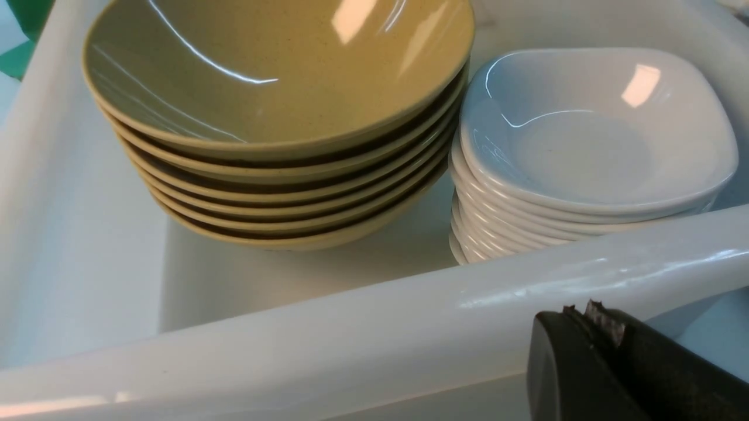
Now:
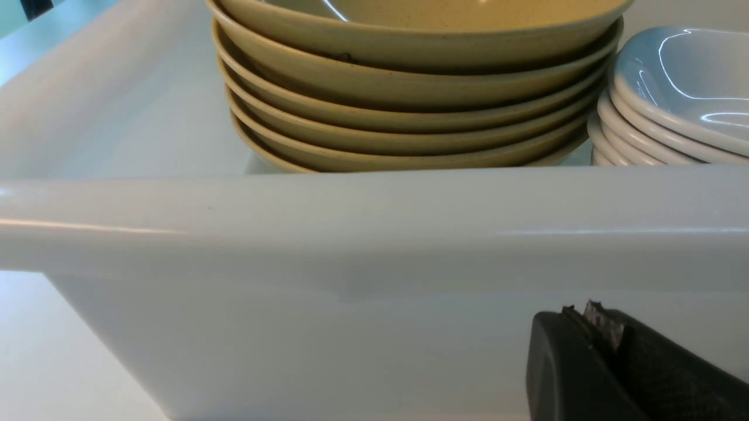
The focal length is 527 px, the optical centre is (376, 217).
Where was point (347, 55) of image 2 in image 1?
[241, 160]
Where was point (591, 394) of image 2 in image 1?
on the gripper
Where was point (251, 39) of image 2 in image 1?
[154, 149]
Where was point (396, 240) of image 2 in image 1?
[303, 363]
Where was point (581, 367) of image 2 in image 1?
on the gripper
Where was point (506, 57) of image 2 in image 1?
[370, 140]
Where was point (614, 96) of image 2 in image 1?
[461, 147]
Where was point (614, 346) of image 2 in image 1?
on the gripper
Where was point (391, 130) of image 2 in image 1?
[290, 202]
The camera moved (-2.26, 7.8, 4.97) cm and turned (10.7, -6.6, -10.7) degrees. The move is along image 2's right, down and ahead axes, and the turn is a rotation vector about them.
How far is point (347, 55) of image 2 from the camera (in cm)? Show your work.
Match in image 1: (241, 160)
Lens distortion: small
Without the rotation = (241, 160) rotated by (-10.7, 6.6, 10.7) degrees = (308, 241)
Shift in y = 241 - 55 = 186 px
Pixels from centre = 241 - 217 = 24 px
Depth = (focal length × move down - pixels from centre × move ahead) / shift = (527 × 7.8 - 24 × 4.97) / 186 = (4110.6 - 119.28) / 186 = 3991.32 / 186 = 21.5 cm
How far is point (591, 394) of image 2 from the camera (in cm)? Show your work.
Match in image 1: it moves with the camera, so can't triangulate
Estimated depth ≈ 8.0 cm
